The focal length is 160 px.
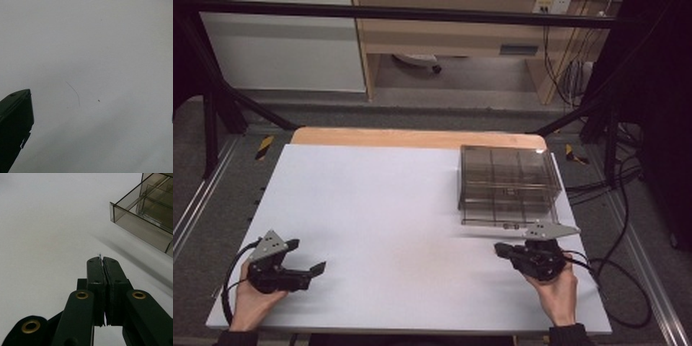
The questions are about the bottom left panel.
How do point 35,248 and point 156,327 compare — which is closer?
point 156,327

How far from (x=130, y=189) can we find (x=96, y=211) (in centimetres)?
8.7

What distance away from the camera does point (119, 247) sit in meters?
0.220

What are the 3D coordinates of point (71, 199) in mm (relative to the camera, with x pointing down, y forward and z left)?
(-115, 299, 28)

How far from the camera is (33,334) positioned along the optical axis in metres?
0.053

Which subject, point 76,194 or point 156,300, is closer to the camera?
point 156,300

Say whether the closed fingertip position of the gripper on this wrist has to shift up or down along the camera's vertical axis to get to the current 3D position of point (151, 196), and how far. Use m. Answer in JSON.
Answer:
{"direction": "up", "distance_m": 0.092}

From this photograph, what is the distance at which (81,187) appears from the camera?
0.317 metres

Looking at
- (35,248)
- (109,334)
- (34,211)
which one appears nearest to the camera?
(109,334)

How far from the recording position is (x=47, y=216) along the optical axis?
279mm

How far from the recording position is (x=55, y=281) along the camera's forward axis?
20.2 centimetres

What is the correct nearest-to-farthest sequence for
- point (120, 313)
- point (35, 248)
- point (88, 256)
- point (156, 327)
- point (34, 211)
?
point (156, 327), point (120, 313), point (88, 256), point (35, 248), point (34, 211)

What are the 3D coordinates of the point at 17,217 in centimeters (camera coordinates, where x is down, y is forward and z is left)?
(-7.8, 28.8, 12.6)

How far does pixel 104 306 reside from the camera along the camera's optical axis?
0.083m

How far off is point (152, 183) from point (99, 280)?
17.9 cm

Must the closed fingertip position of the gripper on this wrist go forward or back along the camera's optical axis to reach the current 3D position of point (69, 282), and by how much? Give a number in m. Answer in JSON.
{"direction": "forward", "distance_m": 0.086}

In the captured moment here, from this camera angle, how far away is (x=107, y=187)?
306 millimetres

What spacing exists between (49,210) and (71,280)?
0.500 ft

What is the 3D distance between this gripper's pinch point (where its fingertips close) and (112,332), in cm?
8.5

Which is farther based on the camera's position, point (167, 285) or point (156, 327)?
point (167, 285)

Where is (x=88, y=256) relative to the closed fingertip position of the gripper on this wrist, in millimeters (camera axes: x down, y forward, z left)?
(-11, 106, 6)

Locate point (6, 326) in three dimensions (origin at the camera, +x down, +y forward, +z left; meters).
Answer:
(0.076, 0.177, 0.090)

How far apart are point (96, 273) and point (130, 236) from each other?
0.160 m

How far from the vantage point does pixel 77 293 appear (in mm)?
72

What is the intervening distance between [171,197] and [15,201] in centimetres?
28.4

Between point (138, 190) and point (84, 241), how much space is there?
9.9 centimetres

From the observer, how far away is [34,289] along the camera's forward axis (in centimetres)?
20.0
